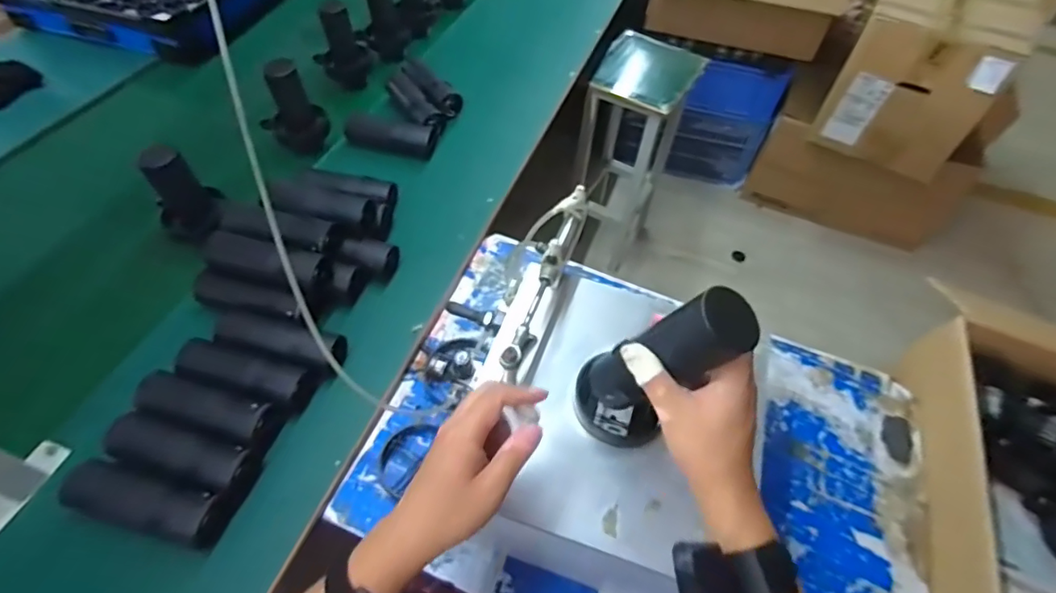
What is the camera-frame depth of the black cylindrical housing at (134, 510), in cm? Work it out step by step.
Edges: (65, 477), (224, 528)
Physical size across the line of sight ≈ 18.2 cm
Size in the image = sqrt((224 - 65)^2 + (528 - 477)^2) = 167 px
Focal length ≈ 530 px
Depth = focal length * physical size / size in the image = 530 * 18.2 / 167 = 57.8 cm
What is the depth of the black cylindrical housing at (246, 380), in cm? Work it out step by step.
Edges: (181, 348), (312, 397)
Physical size across the line of sight ≈ 17.9 cm
Size in the image = sqrt((312 - 181)^2 + (397 - 348)^2) = 140 px
Depth = focal length * physical size / size in the image = 530 * 17.9 / 140 = 67.8 cm
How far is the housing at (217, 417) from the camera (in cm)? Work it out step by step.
Edges: (139, 384), (278, 433)
Physical size across the line of sight ≈ 17.9 cm
Size in the image = sqrt((278 - 139)^2 + (433 - 384)^2) = 147 px
Depth = focal length * physical size / size in the image = 530 * 17.9 / 147 = 64.5 cm
